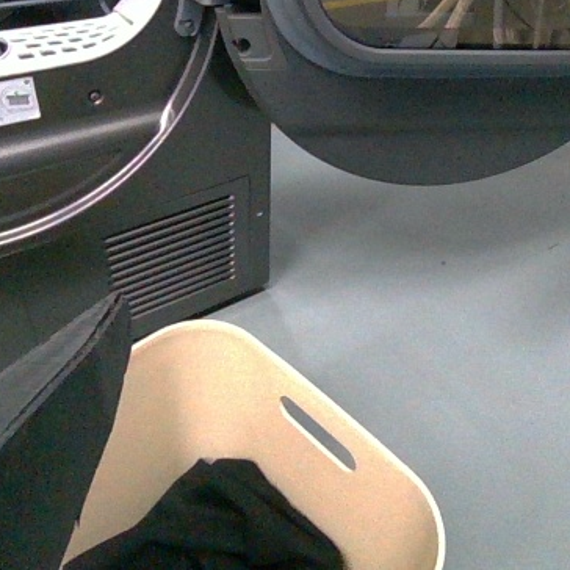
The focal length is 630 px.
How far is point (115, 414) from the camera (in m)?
0.10
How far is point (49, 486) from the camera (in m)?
0.08
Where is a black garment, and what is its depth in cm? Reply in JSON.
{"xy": [213, 525], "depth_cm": 49.6}
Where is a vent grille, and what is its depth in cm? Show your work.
Pixel: (173, 259)
Edges: (112, 282), (234, 238)
Size in the image = sqrt((234 - 112)**2 + (282 - 238)**2) = 130 px
Real size ~ 15.3 cm
Distance from the camera = focal length * real size / size in the image = 630 * 15.3 / 130 = 74.1 cm
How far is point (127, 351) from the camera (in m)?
0.10
